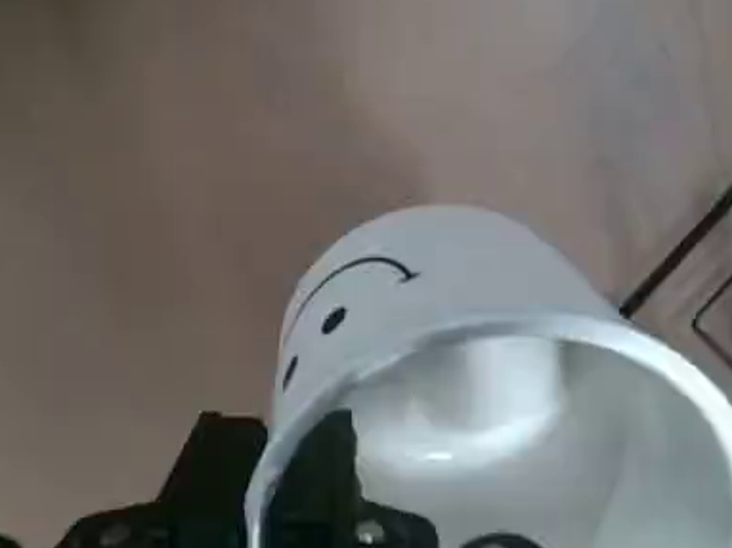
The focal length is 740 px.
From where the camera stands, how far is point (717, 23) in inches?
14.84

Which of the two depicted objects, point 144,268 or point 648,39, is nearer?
point 648,39

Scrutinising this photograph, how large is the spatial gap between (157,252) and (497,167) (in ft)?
0.657

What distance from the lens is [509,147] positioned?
1.313 ft

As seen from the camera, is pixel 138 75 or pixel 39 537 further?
pixel 39 537

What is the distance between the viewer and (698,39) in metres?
0.380

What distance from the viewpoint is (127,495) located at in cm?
47.4

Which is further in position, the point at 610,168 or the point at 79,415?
the point at 79,415

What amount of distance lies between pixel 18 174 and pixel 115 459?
188 mm

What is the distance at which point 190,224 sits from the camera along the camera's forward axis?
0.422m

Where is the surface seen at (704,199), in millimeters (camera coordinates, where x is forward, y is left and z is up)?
(402, -180, 40)

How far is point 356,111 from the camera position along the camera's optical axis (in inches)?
15.71

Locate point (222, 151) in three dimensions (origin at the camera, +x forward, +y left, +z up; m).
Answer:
(0.409, 0.081, 0.069)

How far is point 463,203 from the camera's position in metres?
0.410

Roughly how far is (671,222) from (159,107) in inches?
11.32

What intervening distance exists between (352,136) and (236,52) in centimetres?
7.9

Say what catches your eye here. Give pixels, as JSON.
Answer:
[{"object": "cup", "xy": [505, 386]}]

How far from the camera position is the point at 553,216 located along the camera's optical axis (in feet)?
1.342
